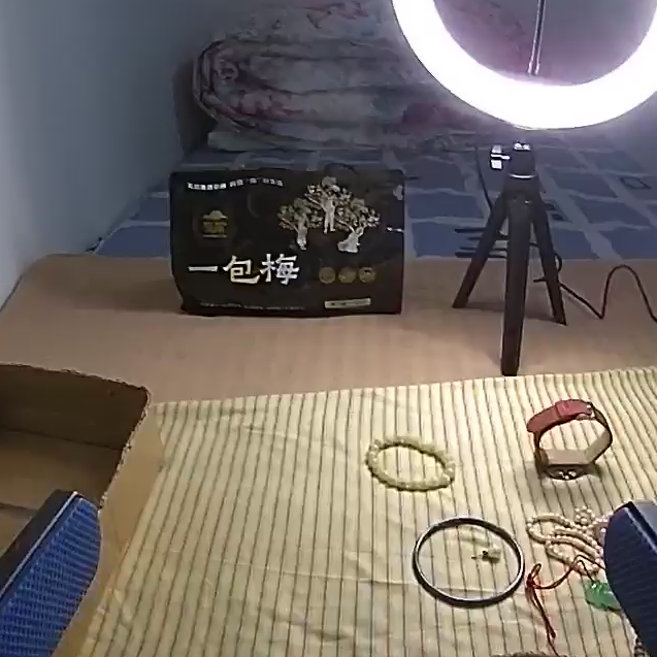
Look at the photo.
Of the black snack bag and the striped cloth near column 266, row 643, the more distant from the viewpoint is the black snack bag.
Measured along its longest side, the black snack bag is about 23 centimeters.
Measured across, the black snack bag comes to 15 centimeters.
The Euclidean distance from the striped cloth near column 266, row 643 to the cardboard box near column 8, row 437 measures 27 centimeters.
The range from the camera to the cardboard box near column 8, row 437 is 45 centimeters.
